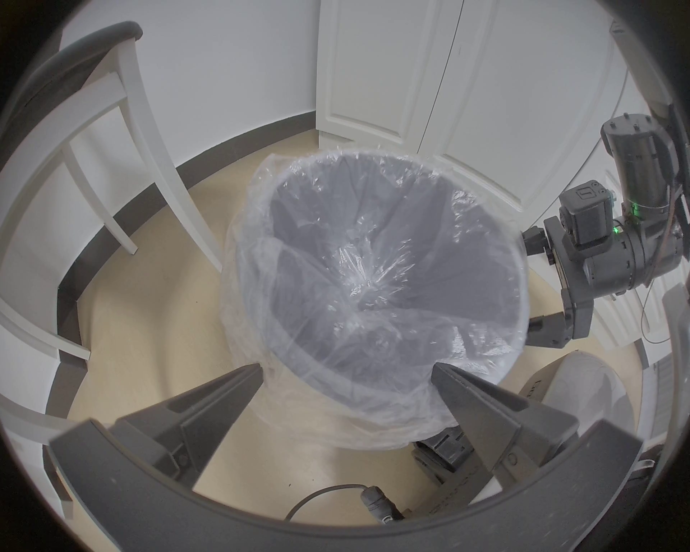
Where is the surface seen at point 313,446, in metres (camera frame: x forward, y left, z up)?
(0.223, 0.049, -0.263)

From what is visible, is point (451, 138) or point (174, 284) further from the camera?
point (451, 138)

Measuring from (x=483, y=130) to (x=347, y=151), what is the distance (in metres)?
0.435

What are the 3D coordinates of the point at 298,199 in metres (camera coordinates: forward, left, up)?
(0.171, 0.046, 0.076)

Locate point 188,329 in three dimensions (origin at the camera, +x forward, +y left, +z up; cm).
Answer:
(28.8, 30.6, -10.2)

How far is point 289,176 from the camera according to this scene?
0.151 meters

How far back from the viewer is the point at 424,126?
39.7 centimetres

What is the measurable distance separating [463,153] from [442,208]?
15.03 inches

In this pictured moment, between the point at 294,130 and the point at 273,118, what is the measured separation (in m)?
0.138

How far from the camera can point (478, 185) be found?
1.375 ft

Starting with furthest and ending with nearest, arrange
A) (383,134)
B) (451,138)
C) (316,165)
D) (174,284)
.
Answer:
(383,134), (451,138), (174,284), (316,165)

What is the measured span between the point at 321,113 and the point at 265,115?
0.244 meters

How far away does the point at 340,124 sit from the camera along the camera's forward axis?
1.731 ft

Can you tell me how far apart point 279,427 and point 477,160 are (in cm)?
73.0

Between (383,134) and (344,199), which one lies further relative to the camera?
(383,134)

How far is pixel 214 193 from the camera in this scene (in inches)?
19.27

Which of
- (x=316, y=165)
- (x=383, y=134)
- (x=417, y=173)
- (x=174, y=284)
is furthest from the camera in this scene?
(x=383, y=134)

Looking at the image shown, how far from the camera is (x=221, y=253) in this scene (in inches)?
12.46

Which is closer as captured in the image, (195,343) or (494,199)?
(195,343)

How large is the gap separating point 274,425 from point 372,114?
2.577ft

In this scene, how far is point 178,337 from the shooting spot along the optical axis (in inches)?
10.86

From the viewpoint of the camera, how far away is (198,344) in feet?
0.914

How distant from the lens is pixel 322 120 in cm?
54.8
